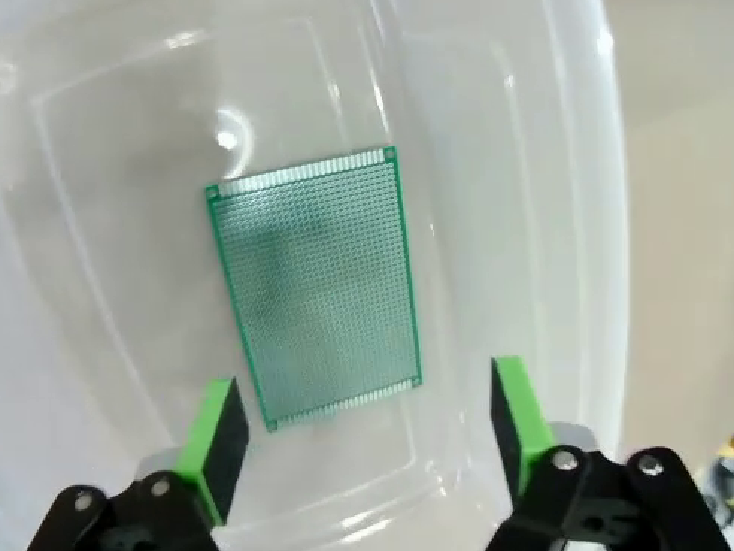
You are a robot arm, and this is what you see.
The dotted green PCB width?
0.081 m
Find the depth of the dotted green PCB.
0.227 m
